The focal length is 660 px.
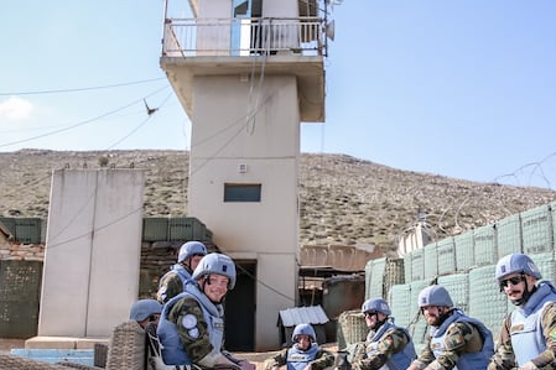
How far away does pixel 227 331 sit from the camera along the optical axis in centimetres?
1843

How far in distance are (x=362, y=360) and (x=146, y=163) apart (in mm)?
56157

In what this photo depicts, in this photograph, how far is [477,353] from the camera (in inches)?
216

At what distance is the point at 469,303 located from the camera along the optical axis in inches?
349

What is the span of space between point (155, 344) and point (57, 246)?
36.0 ft

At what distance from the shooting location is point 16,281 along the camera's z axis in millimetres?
17962

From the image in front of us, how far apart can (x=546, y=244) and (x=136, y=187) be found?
9.57m

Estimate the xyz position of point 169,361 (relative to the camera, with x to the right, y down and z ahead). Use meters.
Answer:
(-0.71, 1.17, 4.41)

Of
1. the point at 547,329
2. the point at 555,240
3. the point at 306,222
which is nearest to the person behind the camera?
the point at 547,329

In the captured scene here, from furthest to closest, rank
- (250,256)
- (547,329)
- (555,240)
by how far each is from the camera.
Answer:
(250,256) → (555,240) → (547,329)

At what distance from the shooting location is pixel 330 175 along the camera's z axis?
61481 mm

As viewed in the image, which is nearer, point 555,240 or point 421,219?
point 555,240

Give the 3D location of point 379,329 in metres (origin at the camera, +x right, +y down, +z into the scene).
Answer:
(1.05, 1.51, 6.75)

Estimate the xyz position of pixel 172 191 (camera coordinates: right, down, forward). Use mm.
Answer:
(-7610, 492, 49482)

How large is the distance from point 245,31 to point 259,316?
7776mm

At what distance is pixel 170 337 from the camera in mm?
4488

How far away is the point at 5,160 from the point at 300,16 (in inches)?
2256

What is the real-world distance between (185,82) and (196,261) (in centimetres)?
1267

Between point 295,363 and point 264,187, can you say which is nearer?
point 295,363

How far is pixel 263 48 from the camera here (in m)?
17.8

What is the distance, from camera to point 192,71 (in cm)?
1856

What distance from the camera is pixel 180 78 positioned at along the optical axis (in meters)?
18.9

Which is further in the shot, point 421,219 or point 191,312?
point 421,219
